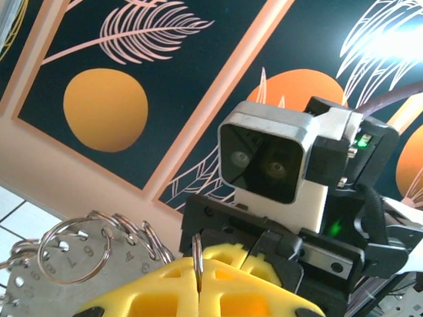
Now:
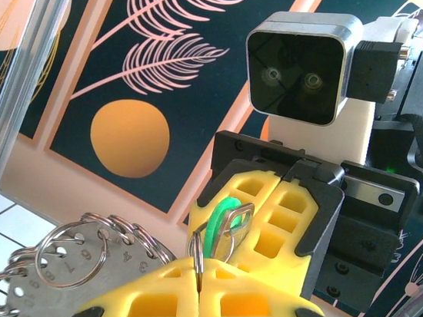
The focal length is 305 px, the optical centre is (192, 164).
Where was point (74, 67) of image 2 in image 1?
[47, 29]
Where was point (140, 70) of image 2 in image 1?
[119, 38]
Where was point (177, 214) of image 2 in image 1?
[152, 190]
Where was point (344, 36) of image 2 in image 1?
moved
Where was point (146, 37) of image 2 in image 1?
[127, 2]
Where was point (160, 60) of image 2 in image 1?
[141, 28]
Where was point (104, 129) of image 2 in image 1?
[78, 99]
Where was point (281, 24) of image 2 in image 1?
moved
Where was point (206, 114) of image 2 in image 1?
[187, 89]
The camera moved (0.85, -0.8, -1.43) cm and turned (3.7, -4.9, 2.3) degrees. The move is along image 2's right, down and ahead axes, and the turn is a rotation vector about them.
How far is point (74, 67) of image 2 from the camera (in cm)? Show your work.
Match in image 1: (47, 29)
Lens distortion: small
With the camera's turn undone = (47, 29) rotated by (-3.7, 4.9, -2.3) degrees = (76, 61)
Shift in y = 61 - 67 = -6 px, too small to triangulate
Estimated depth ≈ 63.5 cm
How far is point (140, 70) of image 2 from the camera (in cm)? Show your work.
Match in image 1: (119, 38)
Lens distortion: small
With the camera's turn undone = (119, 38) rotated by (-3.7, 4.9, -2.3) degrees = (143, 65)
Shift in y = 65 - 70 = -5 px, too small to triangulate
Estimated depth ≈ 62.6 cm
